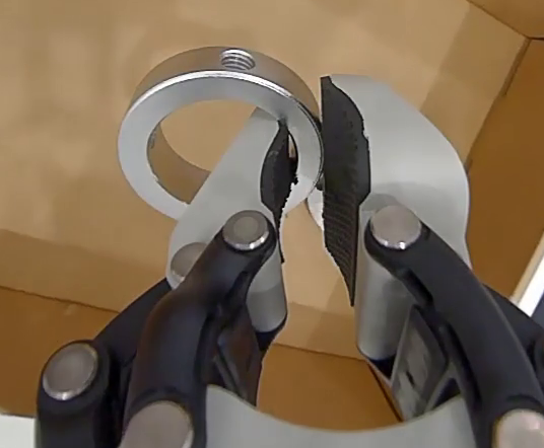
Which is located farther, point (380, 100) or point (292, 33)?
point (292, 33)

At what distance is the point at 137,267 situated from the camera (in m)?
0.240

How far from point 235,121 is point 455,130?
0.114 metres

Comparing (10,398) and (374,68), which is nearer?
(10,398)

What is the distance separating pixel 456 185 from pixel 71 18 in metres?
0.164

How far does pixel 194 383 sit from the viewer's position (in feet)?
0.238

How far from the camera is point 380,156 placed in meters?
0.099

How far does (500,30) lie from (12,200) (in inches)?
9.32

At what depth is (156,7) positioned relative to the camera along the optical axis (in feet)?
0.629

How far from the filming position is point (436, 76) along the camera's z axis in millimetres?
229

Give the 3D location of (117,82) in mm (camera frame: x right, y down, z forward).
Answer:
(-65, -57, 203)

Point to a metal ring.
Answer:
[135, 142]

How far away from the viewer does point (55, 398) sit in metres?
0.079

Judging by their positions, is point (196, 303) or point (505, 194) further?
point (505, 194)

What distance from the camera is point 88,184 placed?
220mm

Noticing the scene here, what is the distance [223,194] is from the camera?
106 millimetres

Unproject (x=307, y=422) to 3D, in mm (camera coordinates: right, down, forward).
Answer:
(14, 82, 228)

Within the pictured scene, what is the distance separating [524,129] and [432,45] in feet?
0.203
